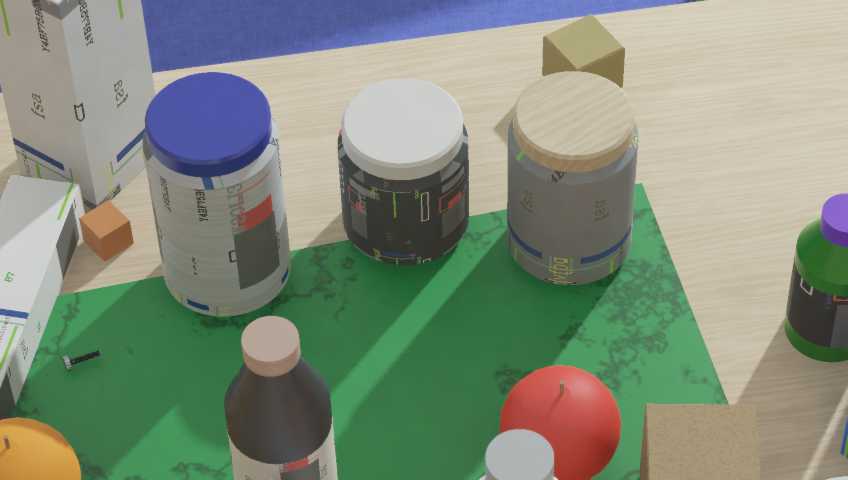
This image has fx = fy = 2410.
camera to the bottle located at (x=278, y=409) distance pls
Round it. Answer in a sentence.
The camera is separated from the bottle located at (x=278, y=409) by 1.3 m.

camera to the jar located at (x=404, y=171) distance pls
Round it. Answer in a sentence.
The camera is separated from the jar located at (x=404, y=171) by 1.4 m.

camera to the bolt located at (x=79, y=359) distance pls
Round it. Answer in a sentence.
The camera is separated from the bolt located at (x=79, y=359) by 1.5 m.

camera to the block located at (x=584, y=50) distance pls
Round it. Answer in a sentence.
The camera is separated from the block located at (x=584, y=50) by 1.6 m.

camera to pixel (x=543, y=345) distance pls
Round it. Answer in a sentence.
The camera is separated from pixel (x=543, y=345) by 1.5 m.

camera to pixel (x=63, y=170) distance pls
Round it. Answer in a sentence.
The camera is separated from pixel (x=63, y=170) by 1.5 m.

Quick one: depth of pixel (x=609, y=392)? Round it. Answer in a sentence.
In camera coordinates, pixel (x=609, y=392) has a depth of 1.4 m.

